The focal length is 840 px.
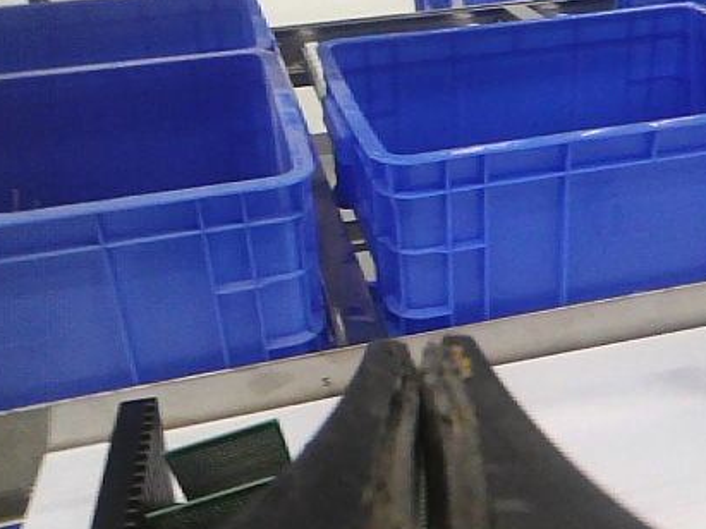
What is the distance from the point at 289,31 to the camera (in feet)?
4.952

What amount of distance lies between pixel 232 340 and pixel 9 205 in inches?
14.23

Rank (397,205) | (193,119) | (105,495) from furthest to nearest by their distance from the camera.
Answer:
(193,119) > (397,205) > (105,495)

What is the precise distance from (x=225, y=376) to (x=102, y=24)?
0.653 metres

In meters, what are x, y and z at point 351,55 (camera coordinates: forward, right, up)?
(0.854, -0.002, 0.214)

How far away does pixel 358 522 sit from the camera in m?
0.074

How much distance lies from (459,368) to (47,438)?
1.906 feet

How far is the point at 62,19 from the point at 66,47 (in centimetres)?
3.5

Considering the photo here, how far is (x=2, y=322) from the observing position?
1.943 ft

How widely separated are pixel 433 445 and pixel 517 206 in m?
0.530

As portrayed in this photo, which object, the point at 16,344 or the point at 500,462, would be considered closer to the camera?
the point at 500,462

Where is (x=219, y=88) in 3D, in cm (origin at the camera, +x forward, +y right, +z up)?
(84.1, -13.3, 17.5)

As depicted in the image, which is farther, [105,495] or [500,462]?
[105,495]

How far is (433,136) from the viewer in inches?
35.72

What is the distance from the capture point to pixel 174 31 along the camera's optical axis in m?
1.120

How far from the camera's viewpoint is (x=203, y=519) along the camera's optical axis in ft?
1.337

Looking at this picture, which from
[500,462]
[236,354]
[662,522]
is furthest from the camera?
[236,354]

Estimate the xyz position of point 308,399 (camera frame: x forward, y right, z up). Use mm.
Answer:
(658, -33, -102)

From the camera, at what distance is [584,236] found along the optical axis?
0.646 metres

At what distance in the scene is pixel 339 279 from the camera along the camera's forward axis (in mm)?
733

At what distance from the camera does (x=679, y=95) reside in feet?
3.041

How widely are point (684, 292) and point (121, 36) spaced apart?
2.589 ft
